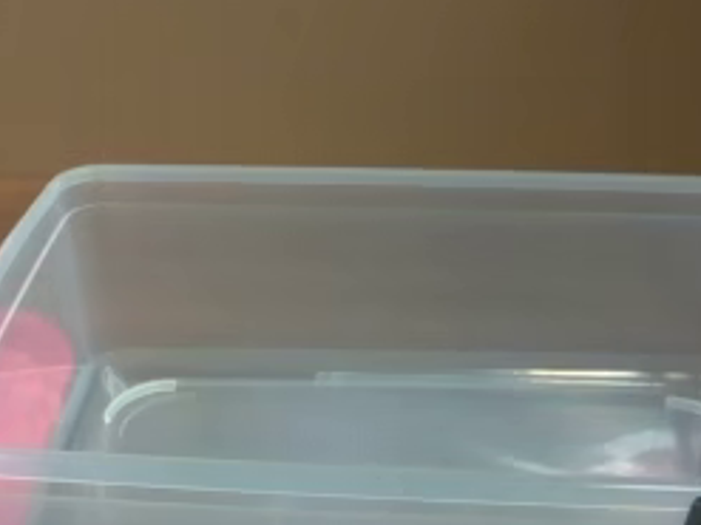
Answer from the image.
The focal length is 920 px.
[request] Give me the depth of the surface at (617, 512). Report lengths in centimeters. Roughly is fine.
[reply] 24 centimeters.
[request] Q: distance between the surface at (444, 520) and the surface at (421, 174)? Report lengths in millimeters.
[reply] 183 millimeters.
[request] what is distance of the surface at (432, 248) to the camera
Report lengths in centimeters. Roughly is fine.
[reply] 40 centimeters.
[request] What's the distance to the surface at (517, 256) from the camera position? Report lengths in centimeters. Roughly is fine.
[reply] 40 centimeters.
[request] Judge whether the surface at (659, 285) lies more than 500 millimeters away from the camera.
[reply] No.
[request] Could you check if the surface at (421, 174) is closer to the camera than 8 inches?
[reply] No.
